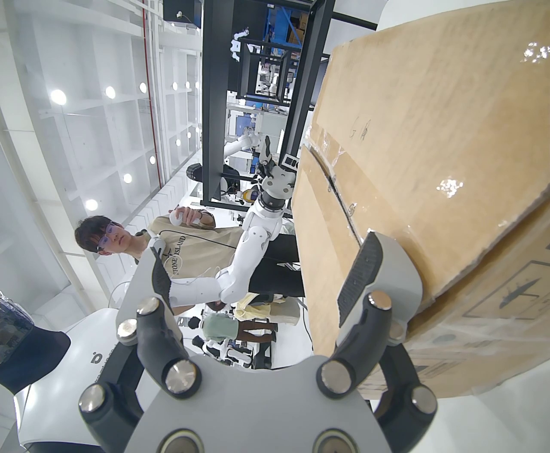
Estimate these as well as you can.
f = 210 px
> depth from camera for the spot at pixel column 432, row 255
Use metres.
0.08 metres.
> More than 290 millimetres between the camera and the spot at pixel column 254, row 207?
Yes.
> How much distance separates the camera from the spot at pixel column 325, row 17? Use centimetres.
56 centimetres.
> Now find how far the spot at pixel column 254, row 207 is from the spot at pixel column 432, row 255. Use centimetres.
47 centimetres.
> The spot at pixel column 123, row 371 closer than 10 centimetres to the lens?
Yes.
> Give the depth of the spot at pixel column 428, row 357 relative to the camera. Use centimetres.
11 centimetres.
